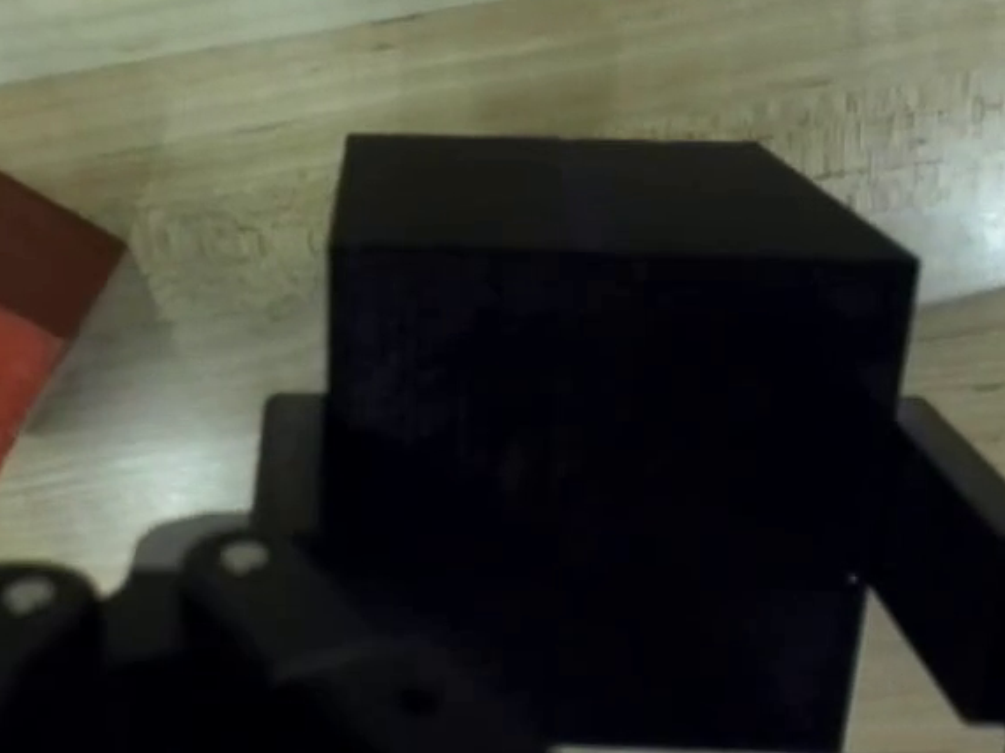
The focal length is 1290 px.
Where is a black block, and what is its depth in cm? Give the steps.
Location: (625, 358)
Edges: (327, 422), (848, 453)
Span in pixels = √((848 − 327)² + (453 − 422)²) = 522 px
Physical span ≈ 5.9 cm
Distance from the camera = focal length × physical span ÷ span in pixels = 1290 × 5.9 ÷ 522 = 14.6 cm
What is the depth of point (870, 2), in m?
0.233
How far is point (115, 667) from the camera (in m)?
0.111
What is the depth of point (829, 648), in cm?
15.2
